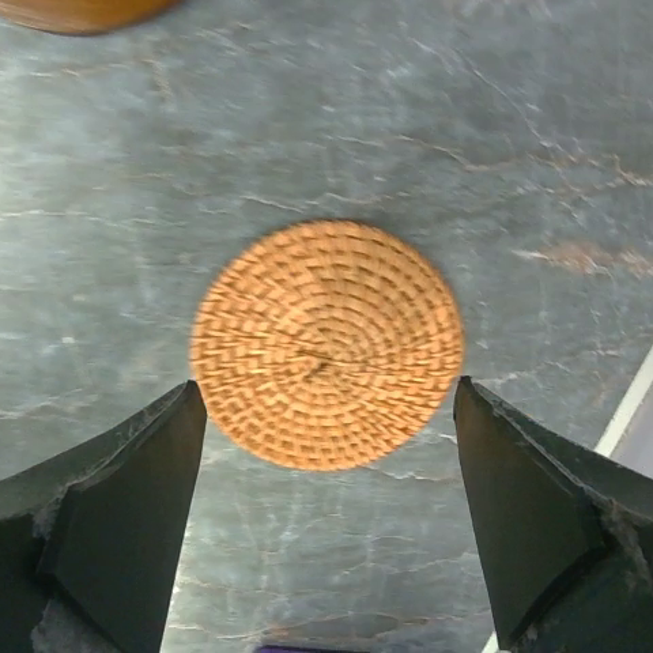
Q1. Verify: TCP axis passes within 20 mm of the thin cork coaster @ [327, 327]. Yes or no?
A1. no

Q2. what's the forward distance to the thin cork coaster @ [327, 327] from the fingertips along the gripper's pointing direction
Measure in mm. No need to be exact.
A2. 53 mm

